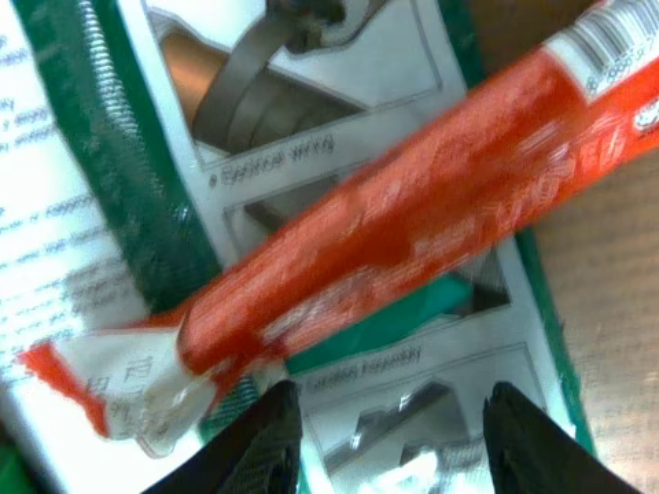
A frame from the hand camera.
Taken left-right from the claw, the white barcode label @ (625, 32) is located four centimetres right.
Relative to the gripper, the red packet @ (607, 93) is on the right.
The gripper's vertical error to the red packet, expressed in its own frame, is six centimetres up.
